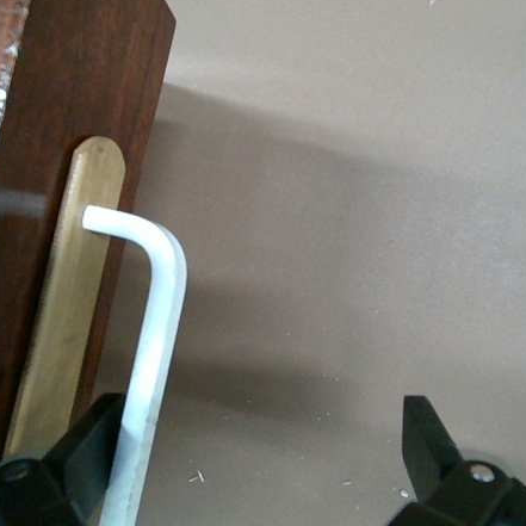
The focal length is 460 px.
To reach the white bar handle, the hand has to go left.
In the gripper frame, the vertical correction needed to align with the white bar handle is sixty-three millimetres up.
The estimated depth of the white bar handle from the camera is one hundred thirty-two millimetres.
